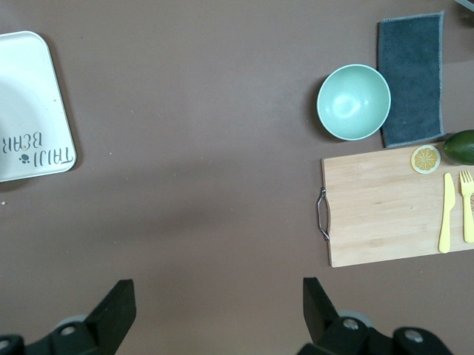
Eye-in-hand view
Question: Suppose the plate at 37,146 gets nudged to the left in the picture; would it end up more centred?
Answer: no

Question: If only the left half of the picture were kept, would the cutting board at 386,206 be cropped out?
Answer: yes

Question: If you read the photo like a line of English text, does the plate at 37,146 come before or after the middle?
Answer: before

